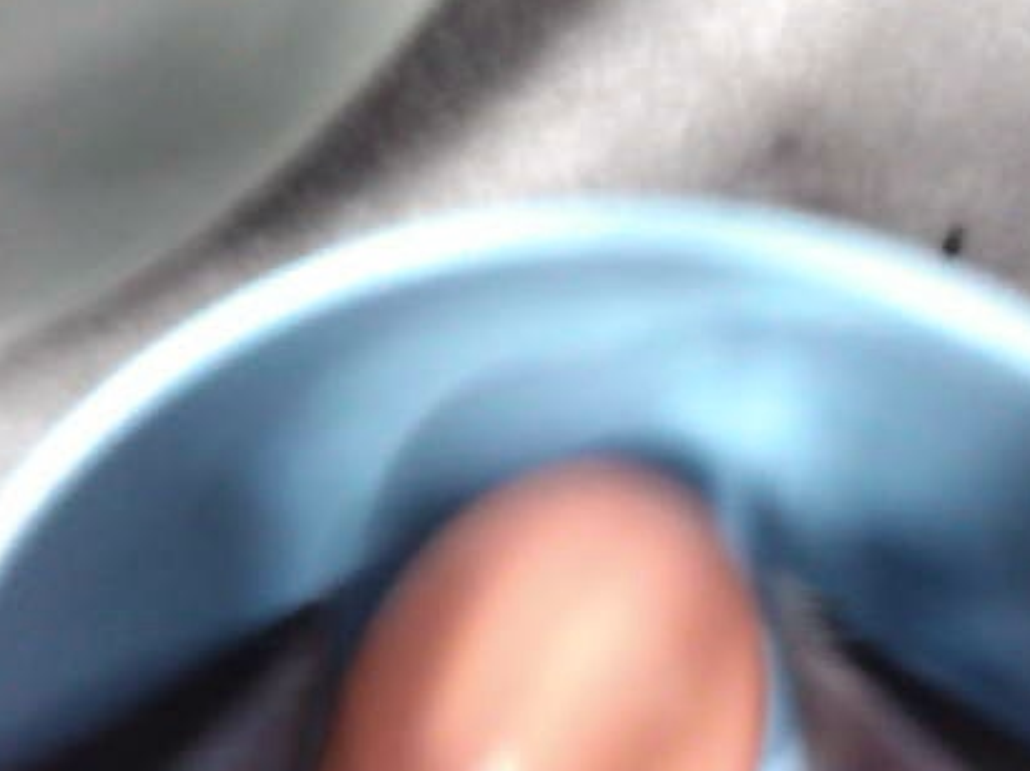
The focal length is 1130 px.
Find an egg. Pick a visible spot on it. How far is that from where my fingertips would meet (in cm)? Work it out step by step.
Where the fingertips would meet: at (559, 624), depth ~ 13.4 cm
Egg: at (546, 724), depth ~ 10.9 cm
Forward = object depth - fingertip depth = 10.9 - 13.4 = -2.5 cm
Right of the fingertips ~ -0.1 cm
Down from the fingertips ~ 0.5 cm
Distance = sqrt(forward**2 + right**2 + down**2) = sqrt((-2.5)**2 + (-0.1)**2 + 0.5**2) = 2.6 cm
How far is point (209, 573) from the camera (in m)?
0.118
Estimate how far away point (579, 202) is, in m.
0.146
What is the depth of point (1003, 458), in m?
0.105
